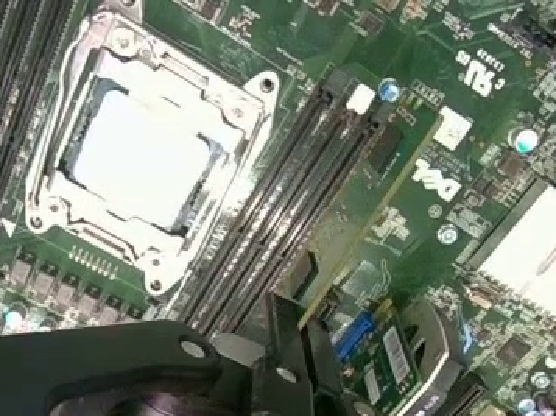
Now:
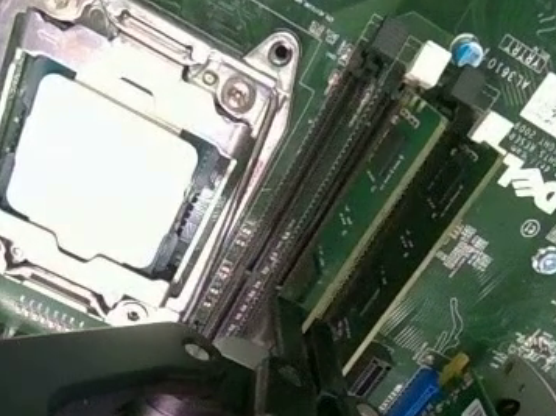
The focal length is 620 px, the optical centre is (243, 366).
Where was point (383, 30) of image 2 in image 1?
[333, 74]
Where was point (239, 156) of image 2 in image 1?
[236, 152]
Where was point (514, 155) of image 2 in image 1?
[423, 159]
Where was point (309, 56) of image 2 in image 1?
[285, 88]
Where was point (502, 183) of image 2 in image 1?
[415, 178]
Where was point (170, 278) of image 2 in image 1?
[184, 235]
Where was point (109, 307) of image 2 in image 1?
[138, 255]
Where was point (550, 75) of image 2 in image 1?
[445, 108]
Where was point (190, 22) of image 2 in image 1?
[208, 61]
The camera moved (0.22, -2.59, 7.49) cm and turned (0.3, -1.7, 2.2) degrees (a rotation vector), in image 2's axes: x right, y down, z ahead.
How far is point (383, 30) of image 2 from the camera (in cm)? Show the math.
In image 1: (333, 74)
Lens distortion: small
With the camera's turn undone = (333, 74) rotated by (-0.3, 1.7, -2.2) degrees = (340, 73)
Disparity in x = 340 − 383 = -43 px
Pixels from centre = 340 − 243 = 97 px
Depth = (focal length × move right − pixels from centre × move ahead) ÷ disparity = (620 × 0.22 − 97 × 7.49) ÷ (-43) = (136.4 − 726.53) ÷ (-43) = -590.13 ÷ (-43) = 13.7 cm
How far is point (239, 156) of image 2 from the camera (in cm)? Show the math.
In image 1: (236, 152)
Lens distortion: small
With the camera's turn undone = (236, 152) rotated by (-0.3, 1.7, -2.2) degrees = (246, 156)
Disparity in x = 246 − 239 = 7 px, too small to triangulate
Depth ≈ 16.0 cm
